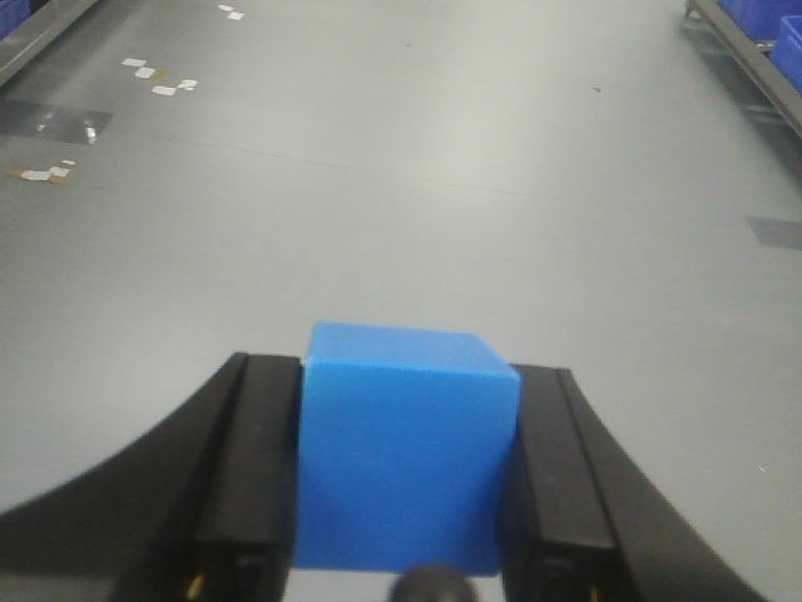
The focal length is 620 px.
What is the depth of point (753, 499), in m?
1.17
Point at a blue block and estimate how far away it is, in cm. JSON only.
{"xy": [410, 410], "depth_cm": 10.1}
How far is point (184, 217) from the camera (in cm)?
146.8
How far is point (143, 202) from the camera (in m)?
1.52
